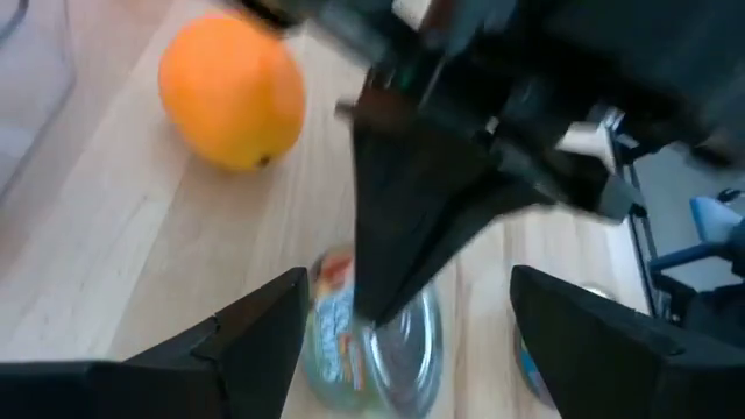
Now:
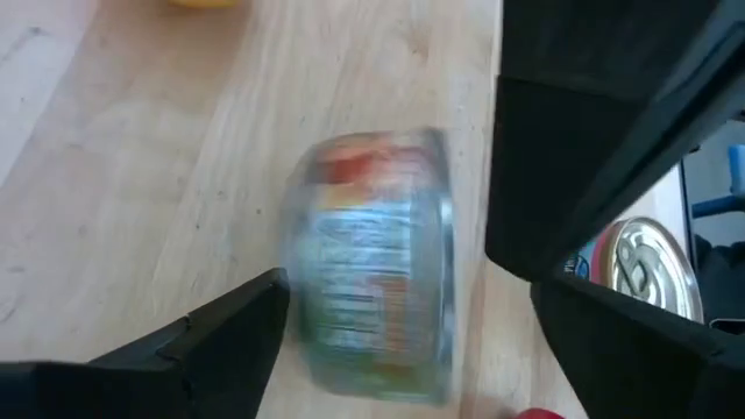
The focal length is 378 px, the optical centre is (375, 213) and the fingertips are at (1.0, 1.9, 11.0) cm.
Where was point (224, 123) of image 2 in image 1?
[263, 243]
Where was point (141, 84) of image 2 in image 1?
[208, 226]
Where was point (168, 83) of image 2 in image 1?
[224, 224]
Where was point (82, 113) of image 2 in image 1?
[173, 250]
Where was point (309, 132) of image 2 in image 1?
[322, 240]
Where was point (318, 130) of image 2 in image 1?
[329, 238]
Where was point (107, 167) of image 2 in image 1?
[190, 284]
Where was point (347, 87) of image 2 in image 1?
[347, 205]
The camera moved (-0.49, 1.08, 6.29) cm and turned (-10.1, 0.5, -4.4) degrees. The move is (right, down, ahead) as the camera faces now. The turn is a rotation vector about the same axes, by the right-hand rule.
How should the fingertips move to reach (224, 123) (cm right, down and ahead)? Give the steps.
Match in image 1: (263, 243)
Lens distortion: small
Without the rotation = (263, 243) rotated by (10.1, -0.5, 4.4) degrees = (260, 167)
Disparity in y = 167 - 123 = 44 px
Pixels from centre = 167 - 213 = -46 px
Depth = (focal length × move down - pixels from centre × move ahead) / disparity = (378 × 1.08 - (-46) × 6.29) / 44 = (408.24 - (-289.34)) / 44 = 697.58 / 44 = 15.9 cm
Right of the camera = (x - centre x) × depth / focal length = (224 - 375) × 15.9 / 378 = -6.4 cm
Down from the camera = (y - centre y) × depth / focal length = (123 - 213) × 15.9 / 378 = -3.8 cm
Offset = (right, down, depth) - fingertips = (-6.4, -3.8, 15.9) - (1.0, 1.9, 11.0) = (-7.4, -5.7, 4.9) cm
Between the fingers? no
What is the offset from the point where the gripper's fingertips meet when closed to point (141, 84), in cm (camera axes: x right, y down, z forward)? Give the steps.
Match in image 1: (208, 226)
Lens distortion: small
Without the rotation = (208, 226) rotated by (10.1, -0.5, 4.4) degrees = (204, 146)
Disparity in x = 204 - 141 = 63 px
Pixels from centre = 204 - 375 = -171 px
Depth = (focal length × move right - pixels from centre × move ahead) / disparity = (378 × (-0.49) - (-171) × 6.29) / 63 = (-185.22 - (-1075.59)) / 63 = 890.37 / 63 = 14.1 cm
Right of the camera = (x - centre x) × depth / focal length = (141 - 375) × 14.1 / 378 = -8.7 cm
Down from the camera = (y - centre y) × depth / focal length = (84 - 213) × 14.1 / 378 = -4.8 cm
Offset = (right, down, depth) - fingertips = (-8.7, -4.8, 14.1) - (1.0, 1.9, 11.0) = (-9.7, -6.7, 3.1) cm
Between the fingers? no
